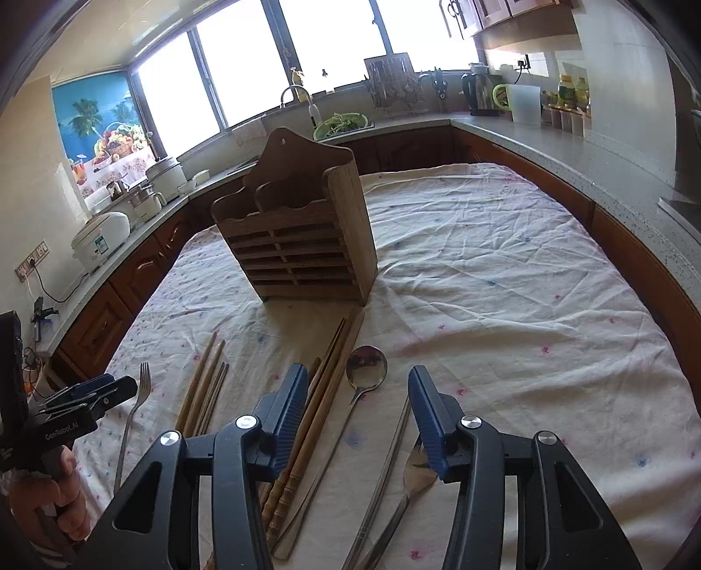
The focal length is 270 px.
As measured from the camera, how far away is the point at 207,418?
0.704ft

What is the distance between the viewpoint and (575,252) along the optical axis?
0.794 feet

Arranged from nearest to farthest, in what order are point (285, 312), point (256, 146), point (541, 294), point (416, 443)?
1. point (416, 443)
2. point (541, 294)
3. point (285, 312)
4. point (256, 146)

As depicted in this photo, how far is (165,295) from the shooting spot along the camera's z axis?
17.38 inches

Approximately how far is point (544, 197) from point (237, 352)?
512 mm

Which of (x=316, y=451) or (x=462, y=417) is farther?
(x=316, y=451)

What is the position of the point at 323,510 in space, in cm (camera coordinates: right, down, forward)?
(-2.1, 14.0, 14.0)

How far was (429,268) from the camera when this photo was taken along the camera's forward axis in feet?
0.96

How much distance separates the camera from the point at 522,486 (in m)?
0.06

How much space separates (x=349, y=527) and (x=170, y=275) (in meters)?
0.61

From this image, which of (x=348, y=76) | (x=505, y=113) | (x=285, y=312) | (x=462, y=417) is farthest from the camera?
(x=348, y=76)

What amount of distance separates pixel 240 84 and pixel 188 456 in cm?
226.8

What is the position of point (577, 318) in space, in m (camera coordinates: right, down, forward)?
(0.203, 0.016, 0.186)

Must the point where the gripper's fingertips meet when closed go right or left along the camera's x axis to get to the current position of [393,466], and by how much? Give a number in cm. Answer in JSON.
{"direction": "right", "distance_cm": 2.4}

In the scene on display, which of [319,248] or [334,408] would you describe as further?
[319,248]

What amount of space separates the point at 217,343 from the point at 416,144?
3.814 ft

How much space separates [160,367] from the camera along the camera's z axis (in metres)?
0.28

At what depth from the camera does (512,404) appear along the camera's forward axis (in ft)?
0.53

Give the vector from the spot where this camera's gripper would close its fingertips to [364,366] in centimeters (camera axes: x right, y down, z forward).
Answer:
(0.5, 1.4, 7.4)

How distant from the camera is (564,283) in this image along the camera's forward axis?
219mm

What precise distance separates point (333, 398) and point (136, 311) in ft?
3.79

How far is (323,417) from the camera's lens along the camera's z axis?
0.635 feet

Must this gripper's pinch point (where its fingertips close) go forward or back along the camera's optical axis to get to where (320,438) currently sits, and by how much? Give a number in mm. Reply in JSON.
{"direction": "forward", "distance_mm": 54}

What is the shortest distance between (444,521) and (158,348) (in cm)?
40.4

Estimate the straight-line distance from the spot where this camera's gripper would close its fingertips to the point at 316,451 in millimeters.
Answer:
93

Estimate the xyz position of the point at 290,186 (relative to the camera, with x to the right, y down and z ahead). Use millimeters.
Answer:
(-67, -117, 253)

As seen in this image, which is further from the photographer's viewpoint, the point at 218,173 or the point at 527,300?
the point at 218,173
